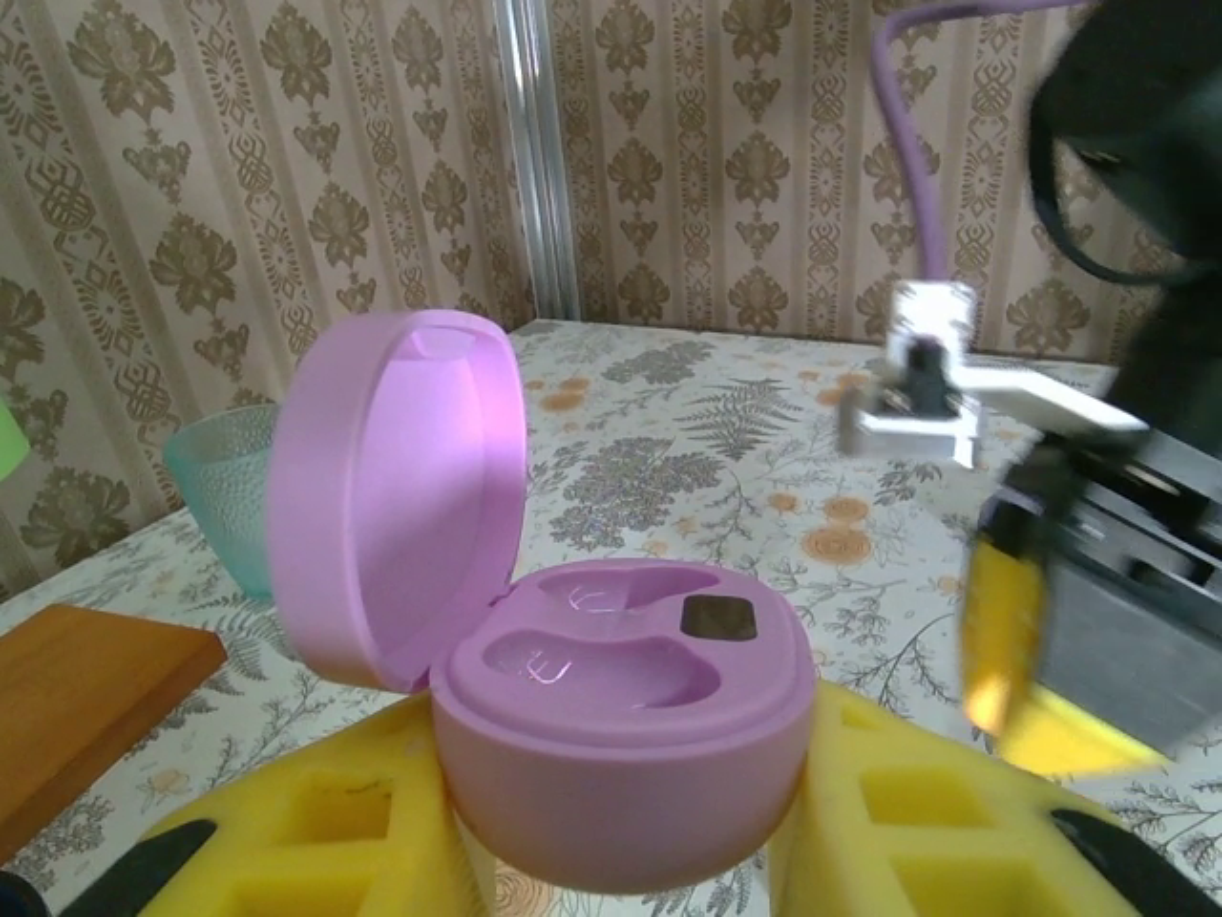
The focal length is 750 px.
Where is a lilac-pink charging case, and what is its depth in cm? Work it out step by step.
Position in the image: (596, 791)
Endpoints: (288, 394), (762, 843)
Size in pixels = sqrt((762 - 288)^2 + (843 - 394)^2) = 653 px
Actual size: about 5.8 cm
Distance from the camera = focal length * actual size / size in pixels = 750 * 5.8 / 653 = 6.7 cm
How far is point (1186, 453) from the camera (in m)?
0.18
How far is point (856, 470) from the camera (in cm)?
50.6
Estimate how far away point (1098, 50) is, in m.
0.19
